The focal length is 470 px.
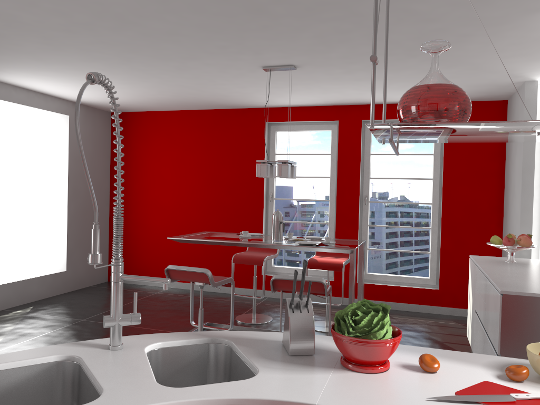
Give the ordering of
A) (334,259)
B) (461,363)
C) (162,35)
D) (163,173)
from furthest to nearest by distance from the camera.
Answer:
1. (163,173)
2. (334,259)
3. (162,35)
4. (461,363)

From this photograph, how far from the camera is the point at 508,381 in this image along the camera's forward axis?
1.42m

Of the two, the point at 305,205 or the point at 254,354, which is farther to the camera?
the point at 305,205

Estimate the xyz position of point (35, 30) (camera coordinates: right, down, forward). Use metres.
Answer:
(-1.76, -1.29, 3.49)

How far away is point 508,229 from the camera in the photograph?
5195 mm

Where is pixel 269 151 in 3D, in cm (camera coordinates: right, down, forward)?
(0, -72, 653)

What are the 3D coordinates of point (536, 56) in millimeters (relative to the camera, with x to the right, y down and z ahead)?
(2158, -1187, 3794)

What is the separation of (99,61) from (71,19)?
1078 millimetres

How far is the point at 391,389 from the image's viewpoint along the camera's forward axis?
134 centimetres

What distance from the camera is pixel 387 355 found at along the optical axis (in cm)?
145

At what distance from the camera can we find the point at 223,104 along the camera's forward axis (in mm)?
6240

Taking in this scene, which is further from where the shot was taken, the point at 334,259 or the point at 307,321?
the point at 334,259

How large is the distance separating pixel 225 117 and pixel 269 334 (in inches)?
201

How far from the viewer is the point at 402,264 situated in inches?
236

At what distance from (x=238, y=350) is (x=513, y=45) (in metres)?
3.22

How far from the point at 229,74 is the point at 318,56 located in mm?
1054

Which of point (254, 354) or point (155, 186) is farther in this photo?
point (155, 186)

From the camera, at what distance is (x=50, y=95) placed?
598 cm

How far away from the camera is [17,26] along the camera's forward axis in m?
3.42

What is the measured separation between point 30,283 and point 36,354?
188 inches

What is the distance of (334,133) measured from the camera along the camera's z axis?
623 cm

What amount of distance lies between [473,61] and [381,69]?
2.55ft

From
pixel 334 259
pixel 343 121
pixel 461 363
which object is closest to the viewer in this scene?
pixel 461 363
